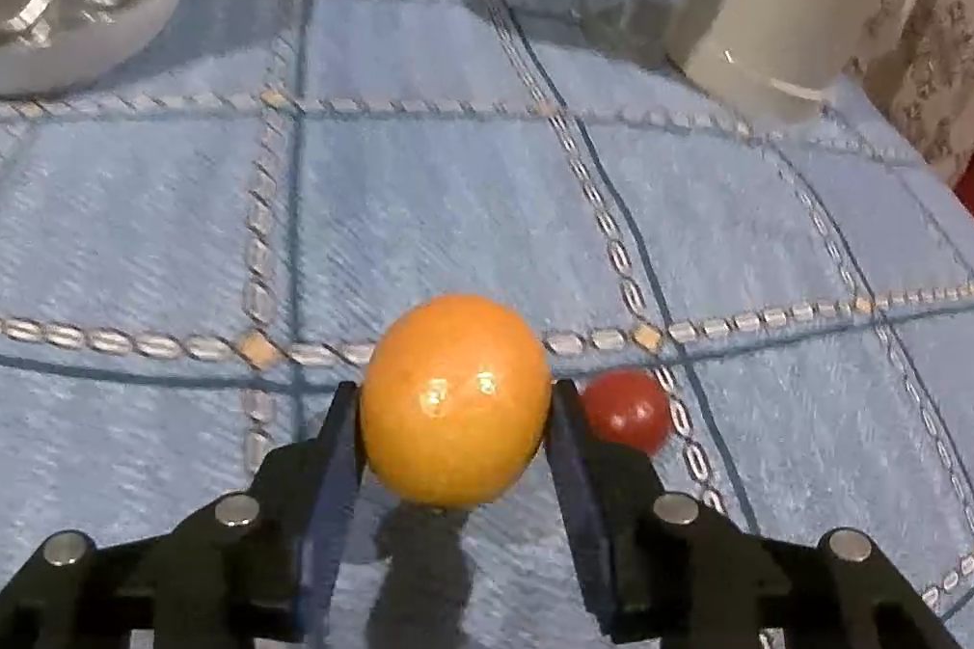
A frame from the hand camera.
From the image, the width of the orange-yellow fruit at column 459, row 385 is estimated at 3.5 centimeters.
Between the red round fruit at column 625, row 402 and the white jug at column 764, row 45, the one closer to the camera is the red round fruit.
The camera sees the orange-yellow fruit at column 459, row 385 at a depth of 10.3 centimeters.
